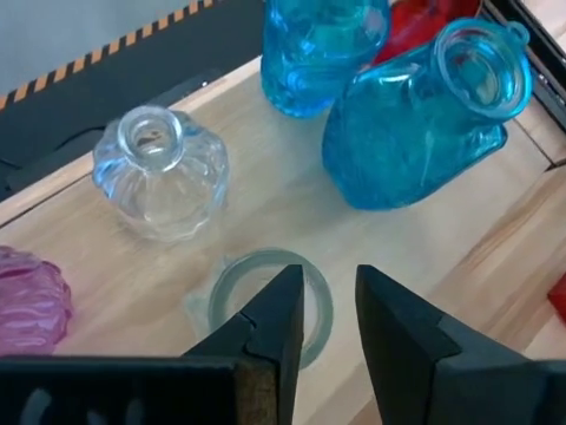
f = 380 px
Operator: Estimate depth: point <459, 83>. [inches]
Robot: Approx. 5.9 inches.
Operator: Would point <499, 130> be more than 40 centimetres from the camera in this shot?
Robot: No.
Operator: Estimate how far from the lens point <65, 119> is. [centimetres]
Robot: Approx. 120.0 centimetres.
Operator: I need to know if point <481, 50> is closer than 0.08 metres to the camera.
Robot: No.
